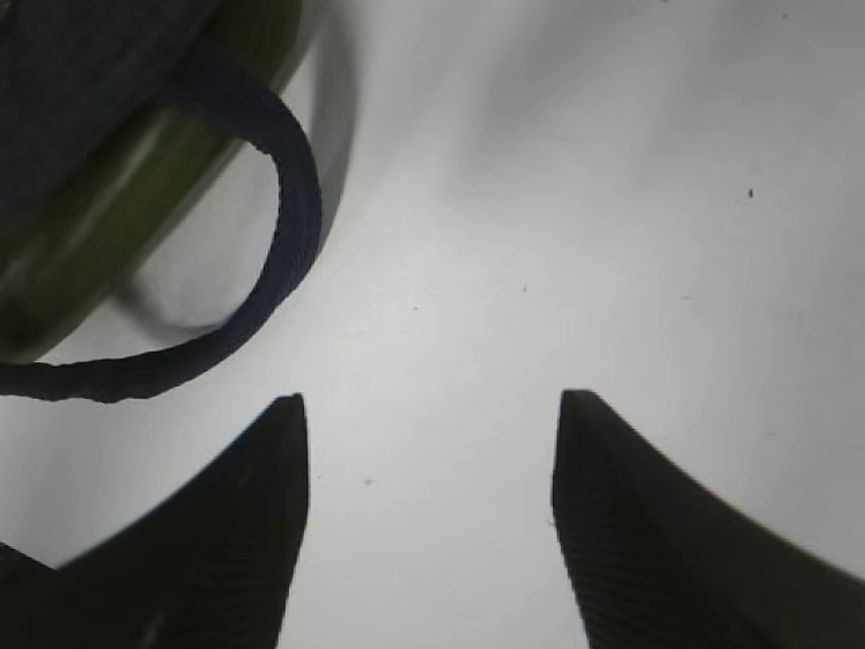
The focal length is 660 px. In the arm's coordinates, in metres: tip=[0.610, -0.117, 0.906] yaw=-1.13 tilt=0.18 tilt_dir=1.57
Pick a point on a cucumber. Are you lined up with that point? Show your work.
Cucumber: at (122, 202)
Going straight down, the gripper lands at: (476, 265)
Error right in the picture: about -0.100 m
Error up in the picture: about 0.025 m
Picture right, in the arm's axes = (cos(yaw), sin(yaw)) = (cos(-1.13), sin(-1.13)) = (0.427, -0.904)
Picture up, in the arm's axes = (-sin(yaw), cos(yaw)) = (0.904, 0.427)
Move = error right * picture right + error up * picture up = -0.100 * (0.427, -0.904) + 0.025 * (0.904, 0.427) = (-0.020, 0.101) m
Target = tip + move = (0.610, -0.117) + (-0.020, 0.101) = (0.590, -0.016) m
Length of the move = sqrt((-0.020)^2 + 0.101^2) = 0.103 m
Lined up (within 0.02 m)? 0.103 >= 0.02, so no
